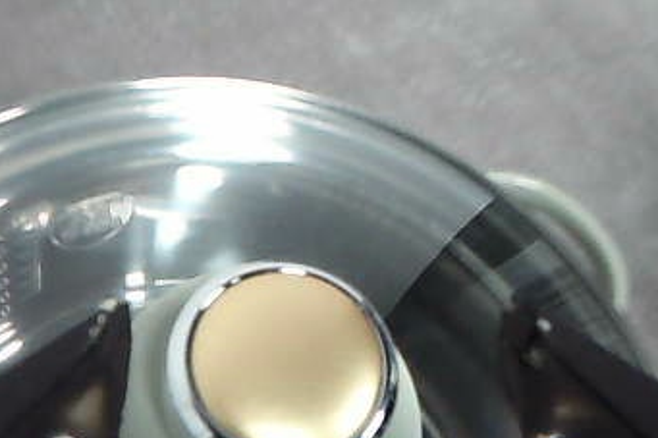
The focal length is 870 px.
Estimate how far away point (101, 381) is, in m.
0.114
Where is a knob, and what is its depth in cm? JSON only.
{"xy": [288, 367], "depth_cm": 16.7}
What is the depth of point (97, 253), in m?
0.261
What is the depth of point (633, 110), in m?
0.532
